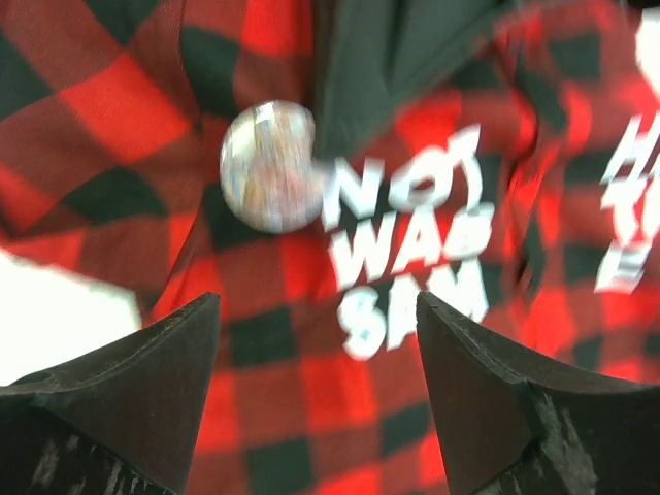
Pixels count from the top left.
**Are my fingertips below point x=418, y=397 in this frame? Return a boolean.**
False.

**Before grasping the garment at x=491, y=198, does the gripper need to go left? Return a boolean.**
False

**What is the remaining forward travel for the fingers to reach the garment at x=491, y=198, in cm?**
10.3cm.

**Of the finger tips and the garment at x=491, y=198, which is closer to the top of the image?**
The garment at x=491, y=198.

